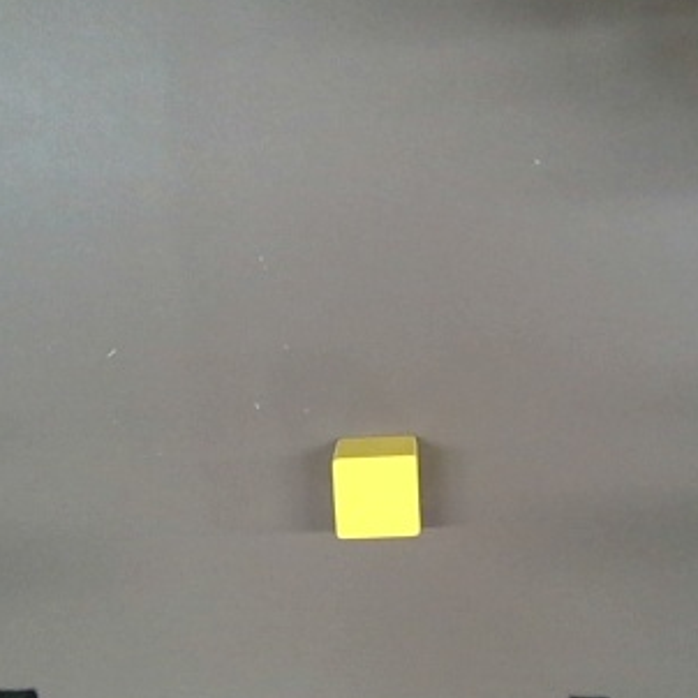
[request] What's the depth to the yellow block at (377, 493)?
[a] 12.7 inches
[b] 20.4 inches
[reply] b
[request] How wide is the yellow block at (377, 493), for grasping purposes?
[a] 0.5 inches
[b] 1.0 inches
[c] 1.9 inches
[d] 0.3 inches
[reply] c
